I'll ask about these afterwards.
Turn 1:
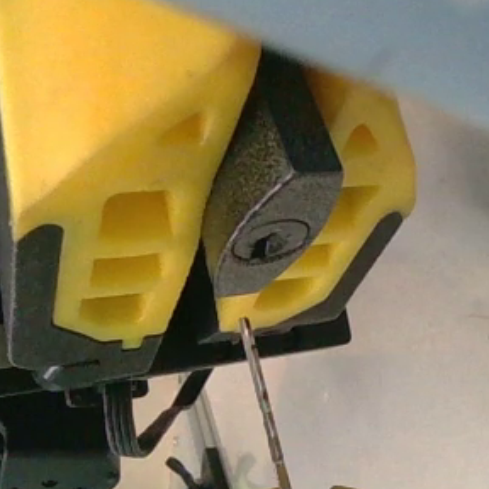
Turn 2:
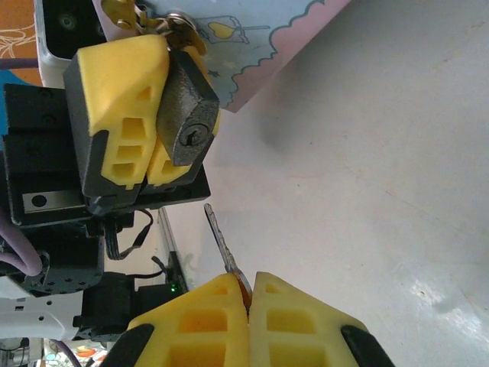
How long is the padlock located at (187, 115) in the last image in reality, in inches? 1.5
